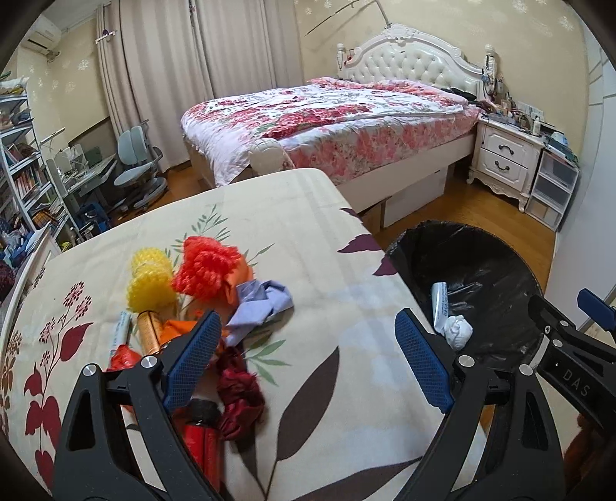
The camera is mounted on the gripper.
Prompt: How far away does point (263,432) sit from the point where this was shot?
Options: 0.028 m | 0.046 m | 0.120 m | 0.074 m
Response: 0.120 m

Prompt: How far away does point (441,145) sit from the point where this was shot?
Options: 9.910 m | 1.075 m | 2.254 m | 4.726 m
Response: 1.075 m

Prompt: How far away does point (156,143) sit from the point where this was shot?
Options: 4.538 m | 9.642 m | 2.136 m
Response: 2.136 m

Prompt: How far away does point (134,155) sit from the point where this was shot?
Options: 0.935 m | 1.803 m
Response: 1.803 m

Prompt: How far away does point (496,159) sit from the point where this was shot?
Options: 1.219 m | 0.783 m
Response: 1.219 m

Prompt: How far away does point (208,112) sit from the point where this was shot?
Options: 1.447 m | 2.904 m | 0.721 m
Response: 1.447 m

